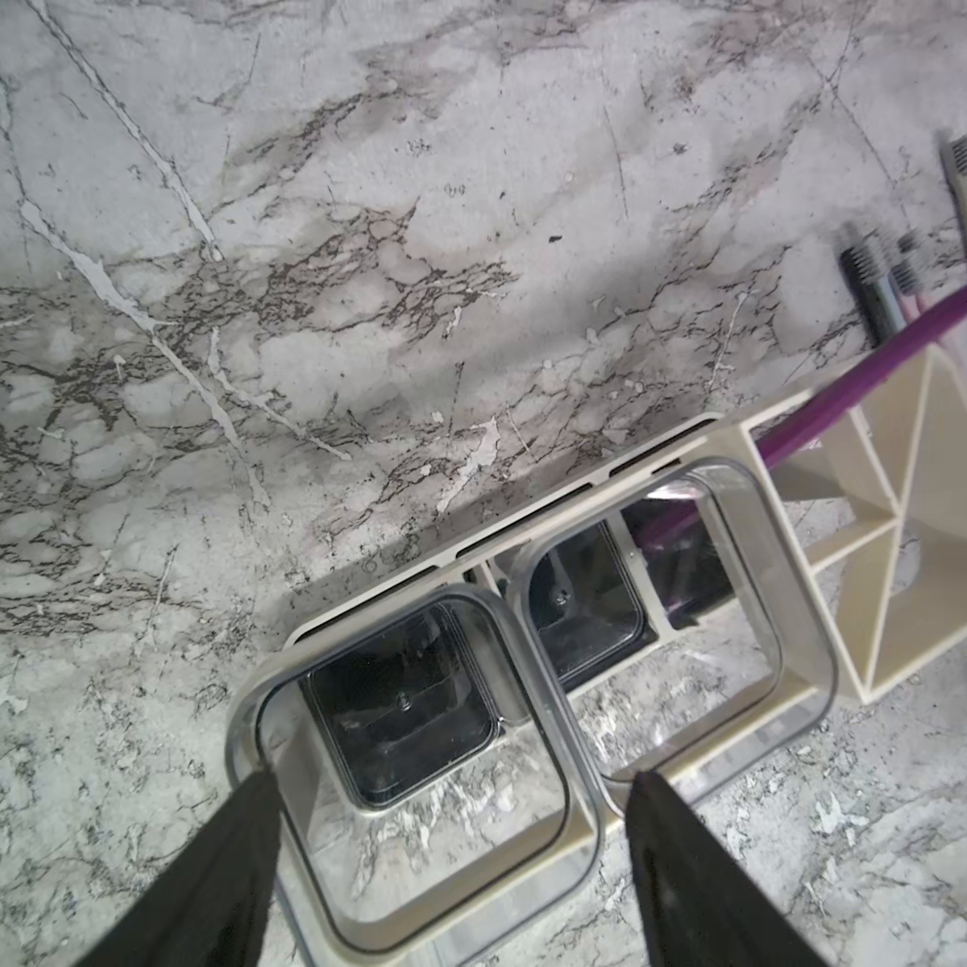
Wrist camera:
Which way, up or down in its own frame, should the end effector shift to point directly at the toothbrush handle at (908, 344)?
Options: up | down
up
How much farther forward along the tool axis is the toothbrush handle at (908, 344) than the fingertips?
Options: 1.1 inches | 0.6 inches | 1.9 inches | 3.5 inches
3.5 inches
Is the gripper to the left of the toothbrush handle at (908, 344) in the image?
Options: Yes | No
Yes
